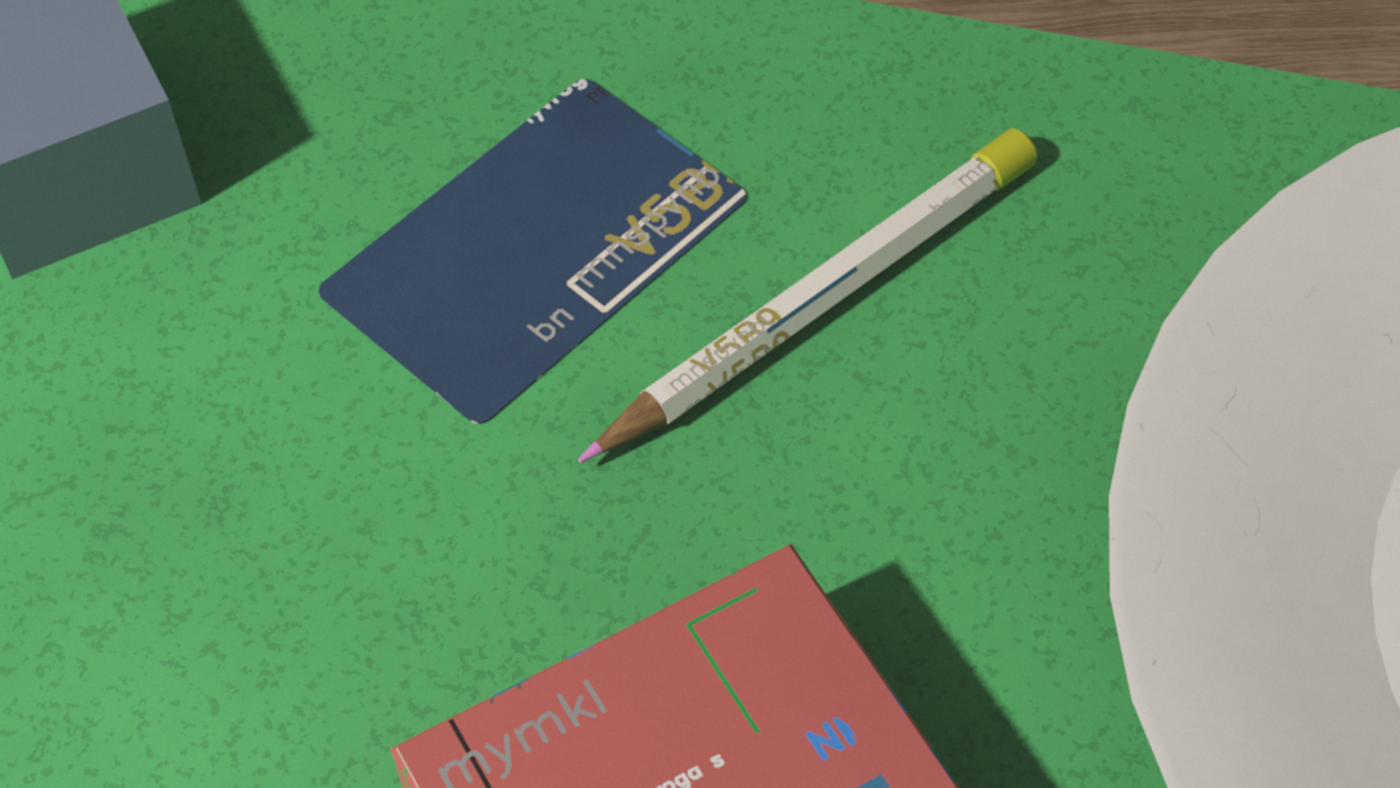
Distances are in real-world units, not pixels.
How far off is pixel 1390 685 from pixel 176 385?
0.858ft

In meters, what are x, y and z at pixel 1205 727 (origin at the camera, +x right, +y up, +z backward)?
(0.095, -0.063, -0.443)

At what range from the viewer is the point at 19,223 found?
0.518m

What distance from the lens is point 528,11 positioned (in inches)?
22.53

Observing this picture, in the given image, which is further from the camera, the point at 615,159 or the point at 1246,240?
the point at 615,159

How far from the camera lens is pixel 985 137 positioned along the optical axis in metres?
0.547

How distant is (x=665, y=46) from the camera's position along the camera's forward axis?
1.854 feet

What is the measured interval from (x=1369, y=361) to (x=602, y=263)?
6.61 inches

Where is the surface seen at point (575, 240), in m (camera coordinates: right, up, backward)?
(-0.028, 0.035, -0.532)

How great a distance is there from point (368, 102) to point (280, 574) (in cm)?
12.8

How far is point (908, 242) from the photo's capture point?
0.522m

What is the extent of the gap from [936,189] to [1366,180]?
93mm

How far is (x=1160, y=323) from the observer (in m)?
0.517

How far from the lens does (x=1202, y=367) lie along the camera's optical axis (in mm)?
488

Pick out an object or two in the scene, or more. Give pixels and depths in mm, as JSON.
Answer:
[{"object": "pencil", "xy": [820, 290], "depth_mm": 512}]

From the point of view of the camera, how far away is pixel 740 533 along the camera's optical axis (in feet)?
1.606

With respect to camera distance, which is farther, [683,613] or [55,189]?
[55,189]

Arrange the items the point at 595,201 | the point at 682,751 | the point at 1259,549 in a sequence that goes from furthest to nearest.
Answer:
the point at 595,201, the point at 1259,549, the point at 682,751
